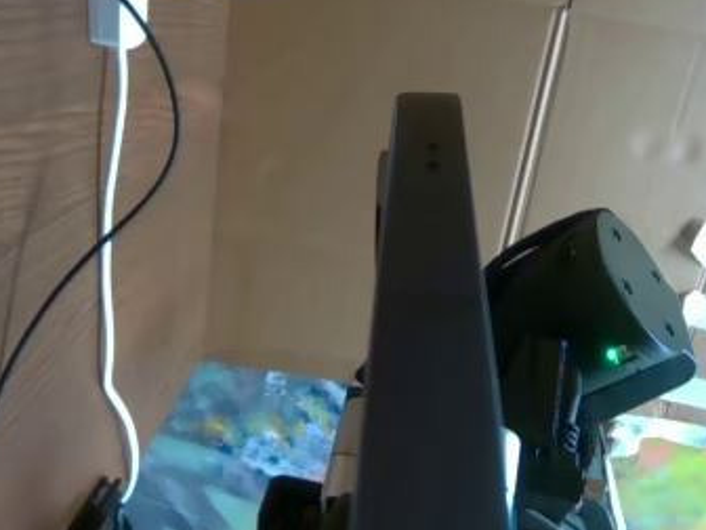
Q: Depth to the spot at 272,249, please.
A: 1.037 meters
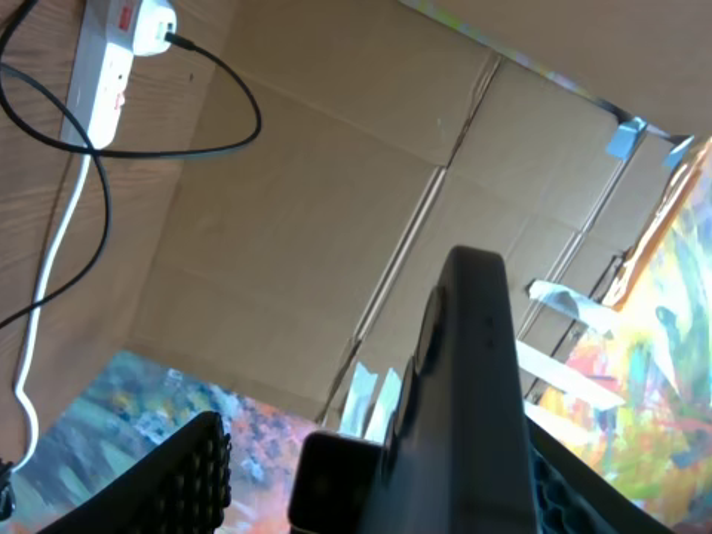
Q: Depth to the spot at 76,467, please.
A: 1.081 meters
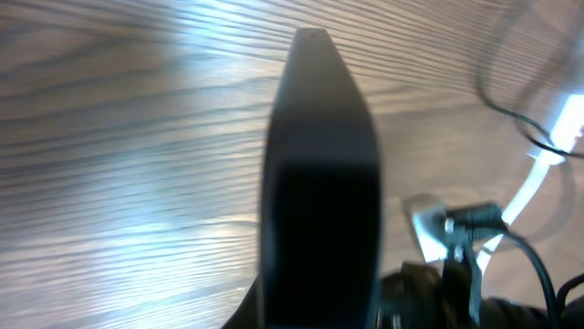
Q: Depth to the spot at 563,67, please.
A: 0.398 meters
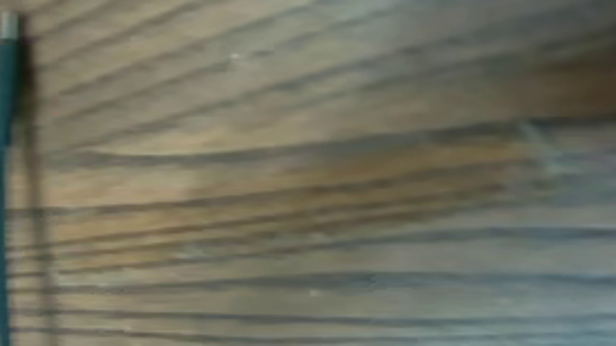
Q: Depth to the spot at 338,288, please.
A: 0.169 meters
